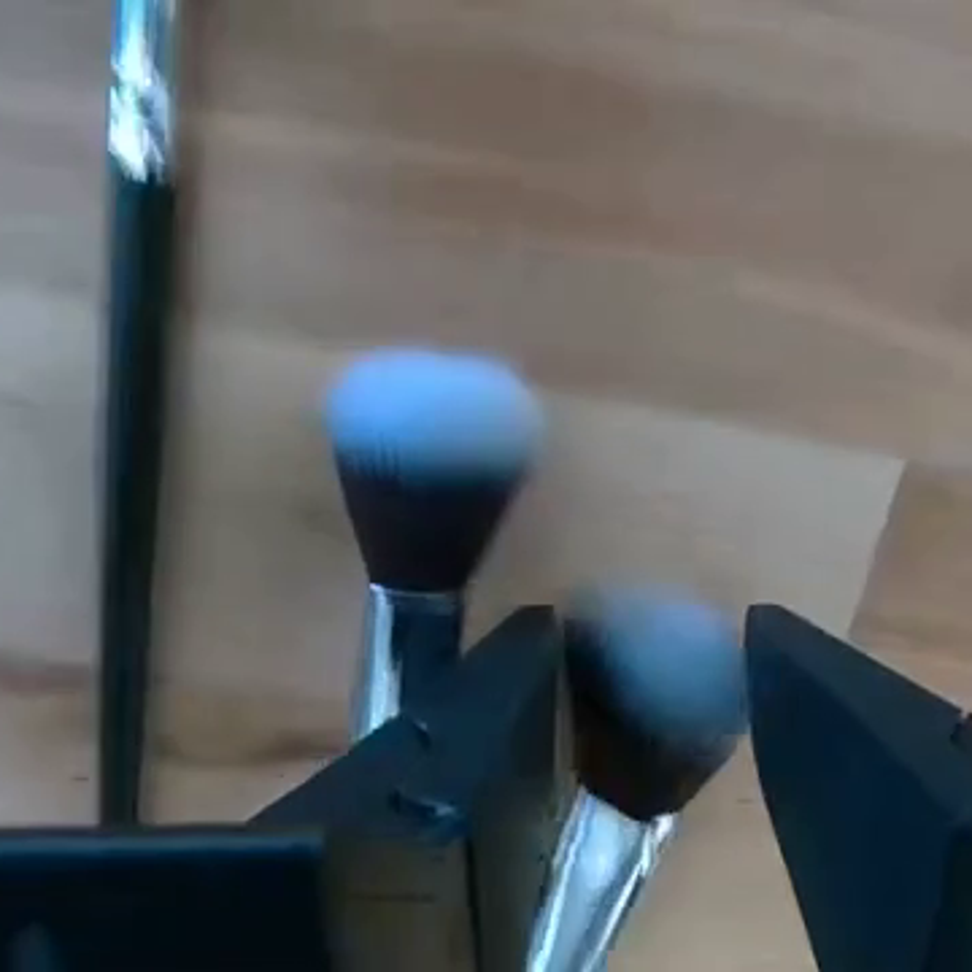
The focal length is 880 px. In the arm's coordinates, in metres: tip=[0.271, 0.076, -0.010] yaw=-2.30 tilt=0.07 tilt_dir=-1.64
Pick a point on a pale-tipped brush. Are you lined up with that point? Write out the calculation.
Pale-tipped brush: at (643, 708)
Going straight down, the gripper lands at: (667, 636)
Error right in the picture: about -0.003 m
Error up in the picture: about -0.007 m
Picture right, in the arm's axes = (cos(yaw), sin(yaw)) = (cos(-2.30), sin(-2.30)) = (-0.666, -0.746)
Picture up, in the arm's axes = (-sin(yaw), cos(yaw)) = (0.746, -0.666)
Move = error right * picture right + error up * picture up = -0.003 * (-0.666, -0.746) + (-0.007) * (0.746, -0.666) = (-0.003, 0.007) m
Goal = tip + move = (0.271, 0.076) + (-0.003, 0.007) = (0.268, 0.083) m
Length of the move = sqrt((-0.003)^2 + 0.007^2) = 0.008 m
Lined up (within 0.02 m)? 0.008 < 0.02, so yes
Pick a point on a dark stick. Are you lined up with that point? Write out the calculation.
Dark stick: at (130, 406)
Going straight down, the gripper lands at: (667, 636)
Error right in the picture: about -0.061 m
Error up in the picture: about 0.030 m
Picture right, in the arm's axes = (cos(yaw), sin(yaw)) = (cos(-2.30), sin(-2.30)) = (-0.666, -0.746)
Picture up, in the arm's axes = (-sin(yaw), cos(yaw)) = (0.746, -0.666)
Move = error right * picture right + error up * picture up = -0.061 * (-0.666, -0.746) + 0.030 * (0.746, -0.666) = (0.063, 0.026) m
Goal = tip + move = (0.271, 0.076) + (0.063, 0.026) = (0.334, 0.102) m
Length of the move = sqrt(0.063^2 + 0.026^2) = 0.068 m
Lined up (within 0.02 m)? 0.068 >= 0.02, so no
